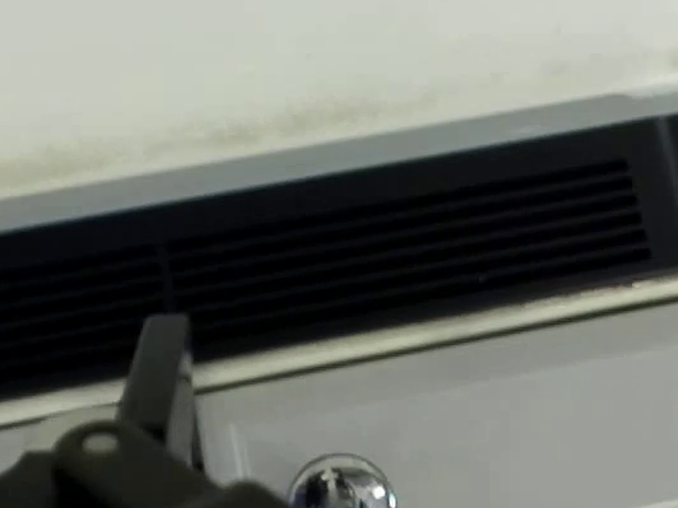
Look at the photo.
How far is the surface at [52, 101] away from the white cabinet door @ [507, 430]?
16.3 centimetres

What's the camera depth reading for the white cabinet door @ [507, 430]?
28.1 centimetres

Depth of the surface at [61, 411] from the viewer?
27.9 centimetres

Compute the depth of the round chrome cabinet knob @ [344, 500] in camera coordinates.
27.2 centimetres

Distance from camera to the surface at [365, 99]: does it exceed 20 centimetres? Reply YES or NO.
YES

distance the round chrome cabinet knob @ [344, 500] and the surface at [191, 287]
7.7 centimetres

